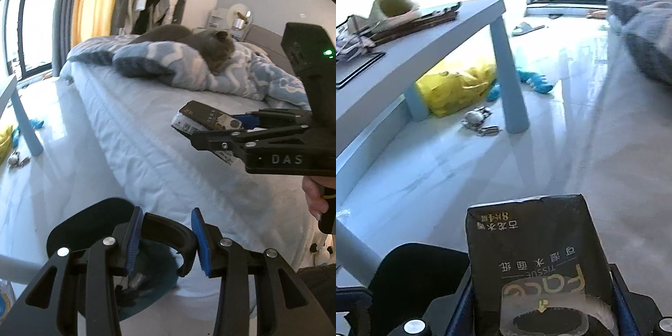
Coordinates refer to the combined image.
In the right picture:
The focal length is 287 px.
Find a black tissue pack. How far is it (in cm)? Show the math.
Pixel: (538, 278)
Edge pixels: (473, 292), (613, 282)
Size in pixels = √((613 - 473)² + (292 - 282)²) = 140 px
Physical size ≈ 5.1 cm
Distance = focal length × physical size / size in pixels = 287 × 5.1 / 140 = 10.5 cm
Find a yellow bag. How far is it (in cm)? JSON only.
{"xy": [453, 86], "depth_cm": 101.3}
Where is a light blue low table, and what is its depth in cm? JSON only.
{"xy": [366, 83], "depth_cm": 37.4}
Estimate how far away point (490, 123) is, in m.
0.996
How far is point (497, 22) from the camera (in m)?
0.668
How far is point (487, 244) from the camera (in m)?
0.111
